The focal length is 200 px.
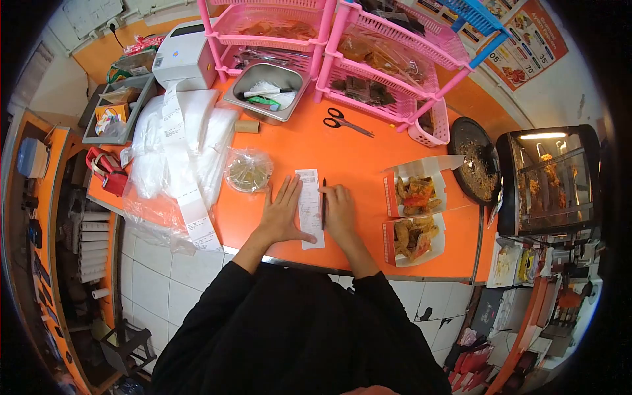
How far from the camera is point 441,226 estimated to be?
47.9 centimetres

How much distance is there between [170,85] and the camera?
0.400 meters

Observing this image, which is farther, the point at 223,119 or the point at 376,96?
the point at 376,96

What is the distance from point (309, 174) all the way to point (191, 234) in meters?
0.318

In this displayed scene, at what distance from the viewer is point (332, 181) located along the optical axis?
504mm

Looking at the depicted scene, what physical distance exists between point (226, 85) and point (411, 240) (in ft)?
2.227

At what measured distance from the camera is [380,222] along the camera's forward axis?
1.657ft

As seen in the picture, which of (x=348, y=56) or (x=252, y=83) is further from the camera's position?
(x=252, y=83)

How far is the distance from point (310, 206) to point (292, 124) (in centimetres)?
22.4

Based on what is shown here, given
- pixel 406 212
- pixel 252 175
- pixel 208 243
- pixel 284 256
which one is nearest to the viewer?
pixel 252 175

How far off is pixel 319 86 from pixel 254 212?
0.362 m

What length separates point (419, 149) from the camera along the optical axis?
0.563m

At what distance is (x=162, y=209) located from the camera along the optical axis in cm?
42.6

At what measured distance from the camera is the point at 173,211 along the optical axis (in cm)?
41.3

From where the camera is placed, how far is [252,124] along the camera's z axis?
0.479m

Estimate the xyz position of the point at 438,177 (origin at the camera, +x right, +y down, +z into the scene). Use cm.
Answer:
(39.6, -5.5, 50.5)

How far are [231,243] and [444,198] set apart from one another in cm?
59.0

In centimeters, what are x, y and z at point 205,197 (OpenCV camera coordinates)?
(-23.3, 0.2, 43.6)

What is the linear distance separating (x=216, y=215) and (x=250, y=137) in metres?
0.217

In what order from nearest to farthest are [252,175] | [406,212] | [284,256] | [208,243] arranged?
[252,175]
[208,243]
[284,256]
[406,212]

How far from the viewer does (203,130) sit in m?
0.443

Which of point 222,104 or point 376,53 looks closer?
point 376,53

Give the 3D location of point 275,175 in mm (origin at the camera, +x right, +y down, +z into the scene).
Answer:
(-71, -52, 495)
